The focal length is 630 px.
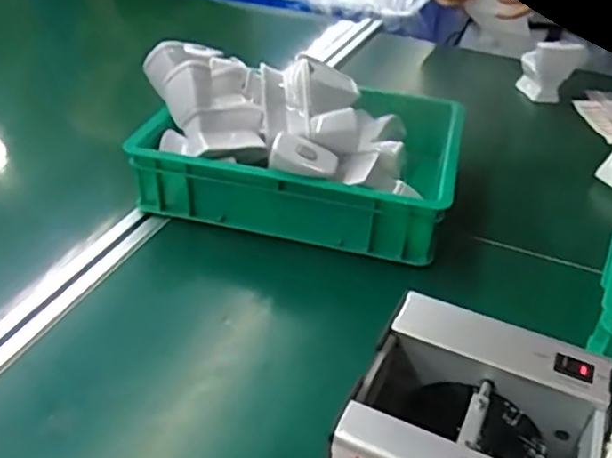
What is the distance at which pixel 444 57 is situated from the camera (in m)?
1.322

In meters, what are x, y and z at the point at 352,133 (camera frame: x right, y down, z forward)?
(0.047, -0.096, 0.633)

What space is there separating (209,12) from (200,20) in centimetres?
3.6

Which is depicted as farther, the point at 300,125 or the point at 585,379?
the point at 300,125

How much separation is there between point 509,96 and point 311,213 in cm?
53.2

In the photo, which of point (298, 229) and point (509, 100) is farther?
point (509, 100)

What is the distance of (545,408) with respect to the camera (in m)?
0.356

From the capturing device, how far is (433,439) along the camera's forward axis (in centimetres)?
30.7

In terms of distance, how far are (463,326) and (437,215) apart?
0.798 feet

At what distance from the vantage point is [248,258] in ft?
2.418

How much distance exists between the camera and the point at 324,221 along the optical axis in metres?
0.642

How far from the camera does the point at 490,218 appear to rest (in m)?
0.709

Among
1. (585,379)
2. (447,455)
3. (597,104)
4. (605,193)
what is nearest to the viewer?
(447,455)

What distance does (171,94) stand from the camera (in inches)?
25.95

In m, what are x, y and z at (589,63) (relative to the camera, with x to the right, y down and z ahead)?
(0.552, -0.323, 1.229)

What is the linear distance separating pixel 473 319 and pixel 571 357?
0.188ft

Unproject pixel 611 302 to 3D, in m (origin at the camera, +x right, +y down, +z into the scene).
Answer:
(0.244, 0.059, 0.503)

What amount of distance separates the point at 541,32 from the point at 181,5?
85.8 cm

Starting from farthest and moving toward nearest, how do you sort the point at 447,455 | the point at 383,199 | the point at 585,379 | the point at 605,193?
the point at 605,193, the point at 383,199, the point at 585,379, the point at 447,455

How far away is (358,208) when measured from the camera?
0.614 meters

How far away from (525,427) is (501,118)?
71.6 cm

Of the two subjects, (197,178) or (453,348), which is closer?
(453,348)

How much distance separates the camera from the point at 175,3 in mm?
1564
